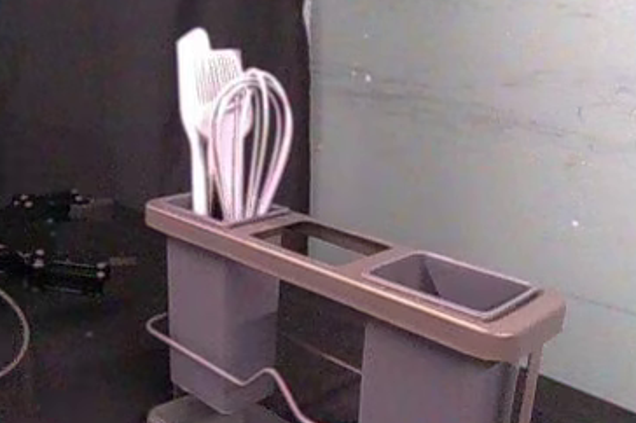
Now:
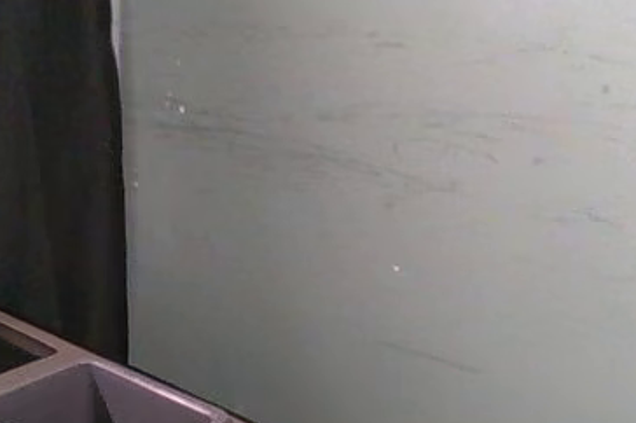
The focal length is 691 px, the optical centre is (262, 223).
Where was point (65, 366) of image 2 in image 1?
[407, 254]
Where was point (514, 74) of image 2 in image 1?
out of view
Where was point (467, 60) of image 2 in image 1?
out of view
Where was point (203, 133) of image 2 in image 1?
[387, 99]
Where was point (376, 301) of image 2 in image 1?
[553, 254]
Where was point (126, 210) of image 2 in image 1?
[309, 170]
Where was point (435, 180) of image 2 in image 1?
[620, 141]
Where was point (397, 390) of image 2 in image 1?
[571, 336]
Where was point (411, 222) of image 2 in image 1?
[593, 181]
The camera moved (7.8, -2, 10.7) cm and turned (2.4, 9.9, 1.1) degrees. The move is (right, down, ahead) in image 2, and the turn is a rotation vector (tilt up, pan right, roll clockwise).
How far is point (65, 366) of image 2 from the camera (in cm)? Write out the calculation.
In image 1: (407, 254)
Lens distortion: small
Corrected for the turn = (407, 254) rotated by (-2.4, -9.9, -1.1) degrees = (287, 281)
Shift in x = 287 - 65 = 222 px
Pixels from centre = 287 - 262 = 25 px
Depth = (focal length * move right - pixels from centre * move ahead) / shift = (691 * 7.8 - 25 * 10.7) / 222 = (5389.8 - 267.5) / 222 = 5122.3 / 222 = 23.1 cm
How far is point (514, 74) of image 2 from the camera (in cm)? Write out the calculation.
In image 1: out of view, so can't triangulate
Estimated depth ~ 63.5 cm
